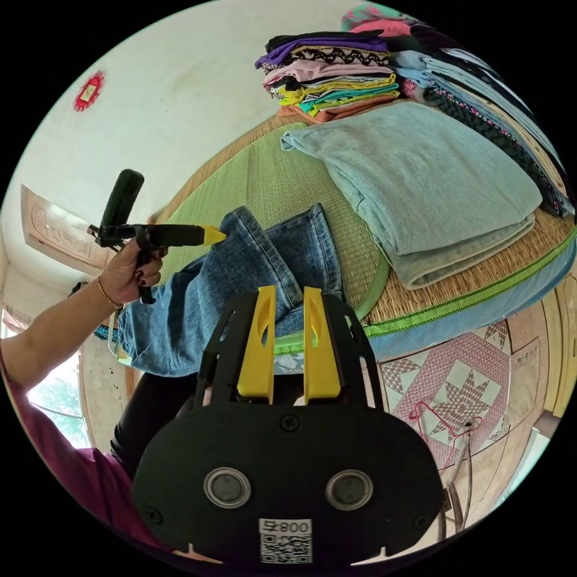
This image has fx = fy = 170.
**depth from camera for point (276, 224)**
33.9 cm

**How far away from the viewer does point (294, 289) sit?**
25.8 cm

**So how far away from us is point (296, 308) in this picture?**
26.1 cm

